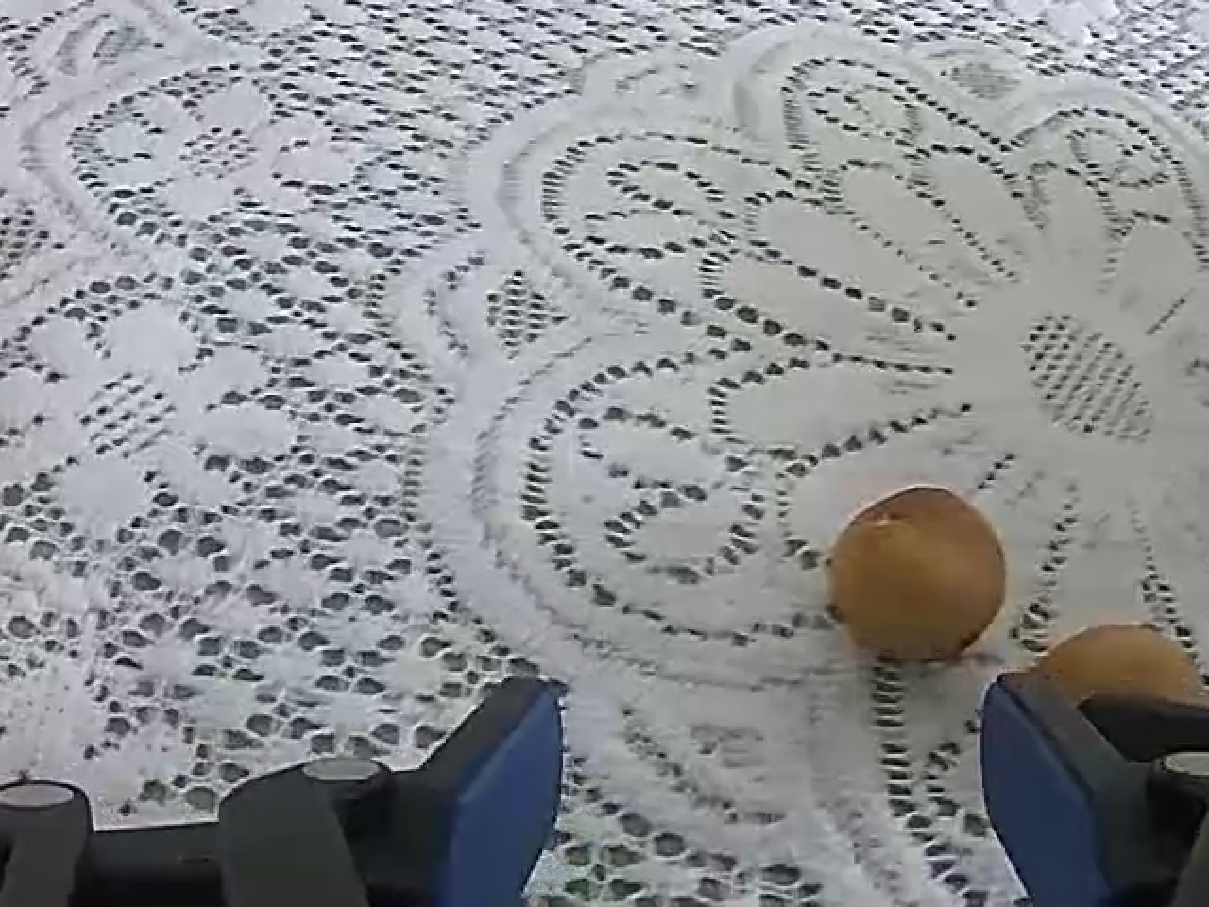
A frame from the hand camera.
For my lab report, what is the width of the brown fruit at (915, 573)?
=> ~27 mm.
